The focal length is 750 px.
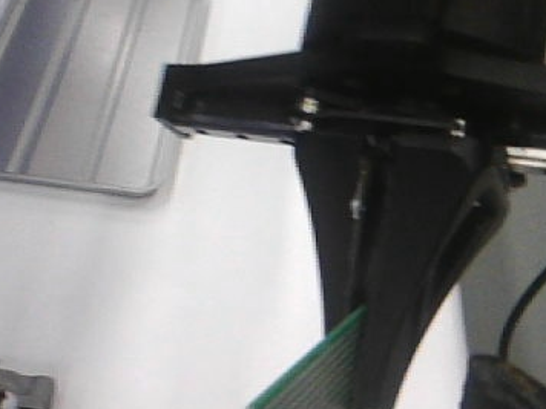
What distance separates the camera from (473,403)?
0.365 feet

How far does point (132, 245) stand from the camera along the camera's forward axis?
1.452 feet

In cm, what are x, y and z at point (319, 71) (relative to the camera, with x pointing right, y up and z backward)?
(1.2, 3.5, -20.3)

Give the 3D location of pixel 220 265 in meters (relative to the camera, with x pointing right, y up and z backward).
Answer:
(-0.031, -0.036, -0.442)

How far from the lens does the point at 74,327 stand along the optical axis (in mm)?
402

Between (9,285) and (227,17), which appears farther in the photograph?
(227,17)

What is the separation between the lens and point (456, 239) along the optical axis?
0.210 metres

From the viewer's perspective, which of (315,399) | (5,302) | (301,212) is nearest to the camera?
(315,399)

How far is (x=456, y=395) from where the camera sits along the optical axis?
1.330 ft

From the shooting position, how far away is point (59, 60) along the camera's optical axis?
537 mm

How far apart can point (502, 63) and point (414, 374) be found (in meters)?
0.254

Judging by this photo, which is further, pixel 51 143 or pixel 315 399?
pixel 51 143

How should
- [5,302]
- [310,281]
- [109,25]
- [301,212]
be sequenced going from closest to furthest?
[5,302] < [310,281] < [301,212] < [109,25]

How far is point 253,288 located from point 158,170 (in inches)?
4.15

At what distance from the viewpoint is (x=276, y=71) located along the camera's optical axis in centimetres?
21.0

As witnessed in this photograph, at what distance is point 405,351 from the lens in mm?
197

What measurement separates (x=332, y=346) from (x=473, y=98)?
7.1 centimetres

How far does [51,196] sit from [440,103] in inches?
12.45

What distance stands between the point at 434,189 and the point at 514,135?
26 mm

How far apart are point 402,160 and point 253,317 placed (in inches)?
9.58

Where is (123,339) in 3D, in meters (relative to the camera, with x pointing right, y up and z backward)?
(-0.081, -0.073, -0.401)

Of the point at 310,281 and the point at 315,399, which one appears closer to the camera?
the point at 315,399

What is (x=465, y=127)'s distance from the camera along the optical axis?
198mm
